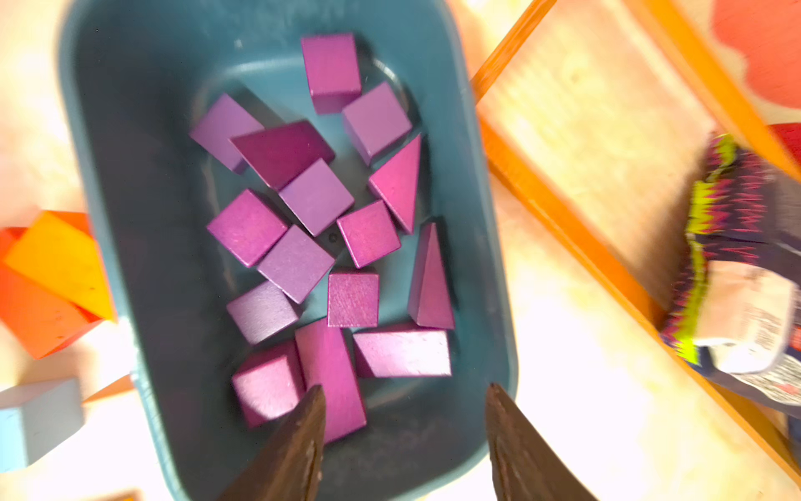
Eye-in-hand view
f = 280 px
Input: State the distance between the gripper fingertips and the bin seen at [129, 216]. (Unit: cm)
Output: 12.8 cm
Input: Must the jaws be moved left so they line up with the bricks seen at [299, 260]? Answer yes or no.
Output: Yes
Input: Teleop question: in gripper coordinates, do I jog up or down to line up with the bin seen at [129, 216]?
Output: Up
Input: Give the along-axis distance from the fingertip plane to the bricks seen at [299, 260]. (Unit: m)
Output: 0.074 m
